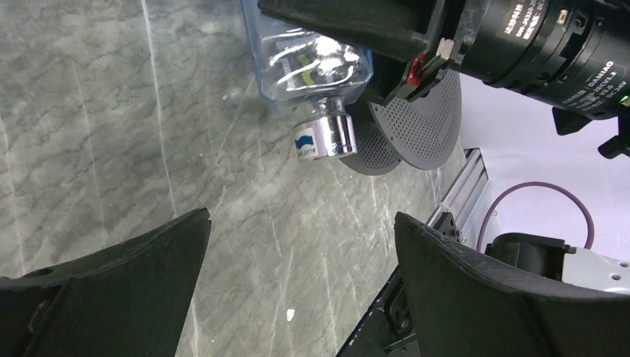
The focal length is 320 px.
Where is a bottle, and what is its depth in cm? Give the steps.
Location: (313, 71)
Edge pixels: (257, 85), (371, 63)
Span in the image = √((371 - 257)² + (85 - 63)²) = 116 px
Real span ≈ 5.9 cm
Depth = focal length × real span / span in the image = 320 × 5.9 / 116 = 16.3 cm
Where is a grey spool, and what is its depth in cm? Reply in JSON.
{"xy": [418, 124], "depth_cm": 30.4}
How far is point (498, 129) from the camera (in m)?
0.557
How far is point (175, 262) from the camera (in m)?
0.113
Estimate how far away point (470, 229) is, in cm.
53.8
